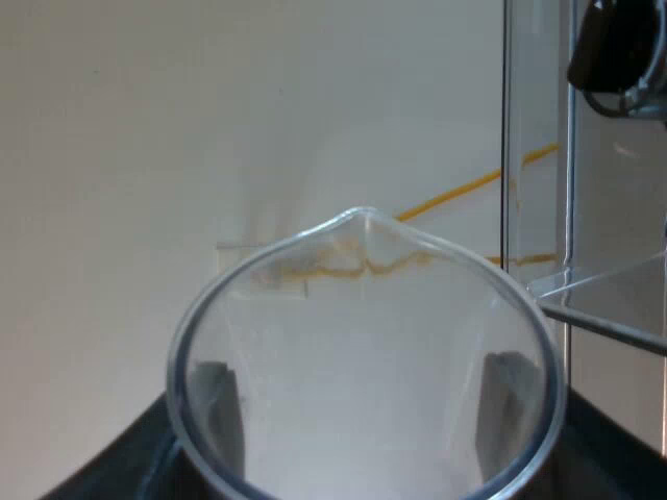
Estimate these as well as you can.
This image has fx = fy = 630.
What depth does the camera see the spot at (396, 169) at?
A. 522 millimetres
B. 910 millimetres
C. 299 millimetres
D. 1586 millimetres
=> B
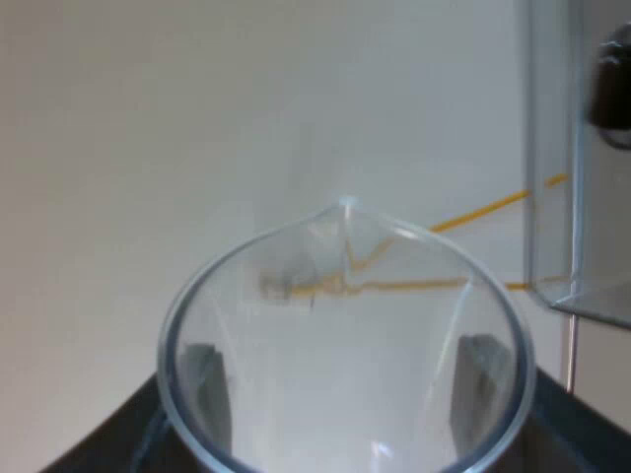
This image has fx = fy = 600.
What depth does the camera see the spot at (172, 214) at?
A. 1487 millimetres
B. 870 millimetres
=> B
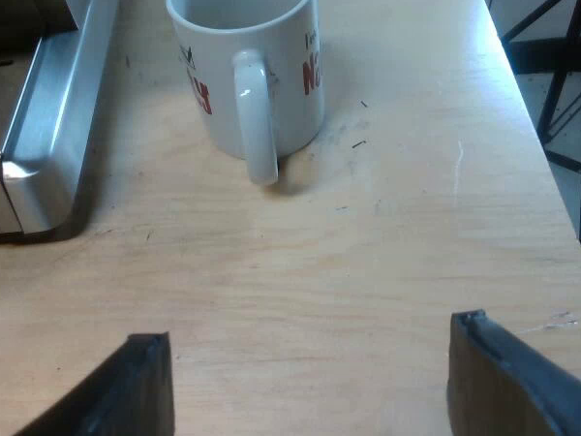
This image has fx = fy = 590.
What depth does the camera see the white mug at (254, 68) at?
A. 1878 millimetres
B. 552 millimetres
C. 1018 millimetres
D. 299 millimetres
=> D
